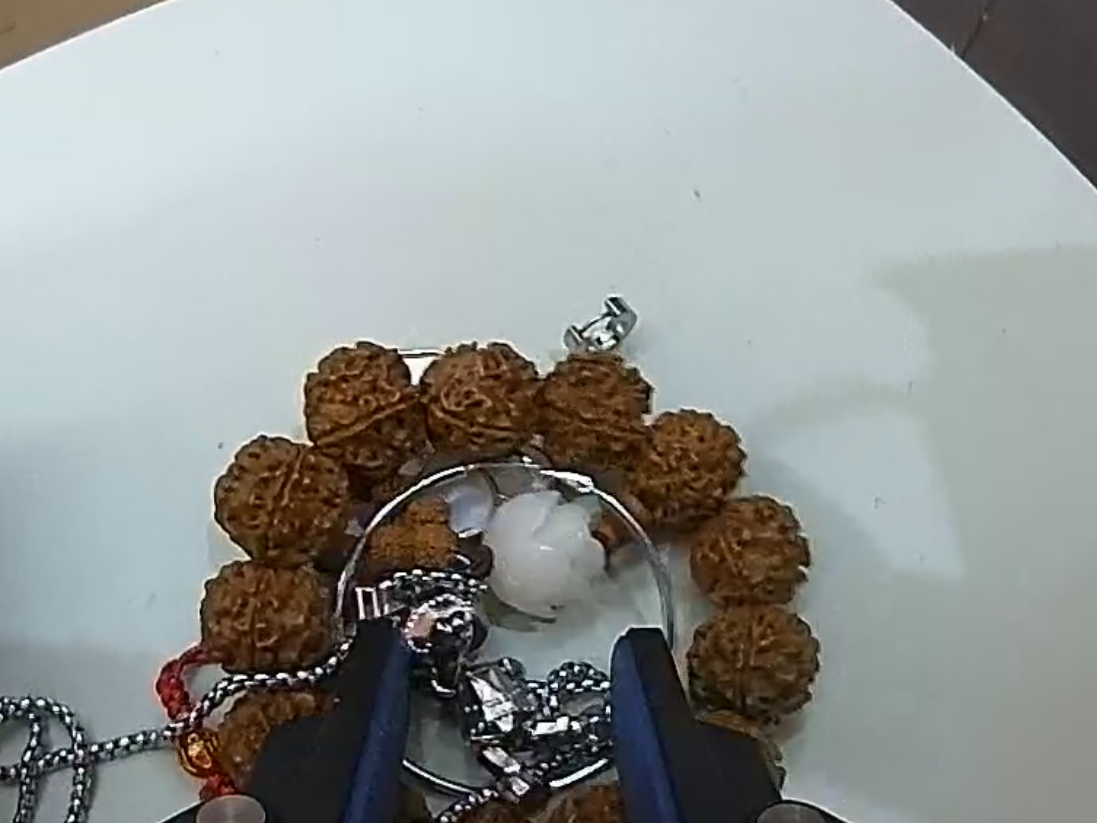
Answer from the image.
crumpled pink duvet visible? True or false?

False.

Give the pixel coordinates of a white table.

[348, 109]

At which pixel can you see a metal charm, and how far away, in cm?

[494, 699], 12.0 cm

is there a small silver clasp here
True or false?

True.

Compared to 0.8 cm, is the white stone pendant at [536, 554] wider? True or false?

True.

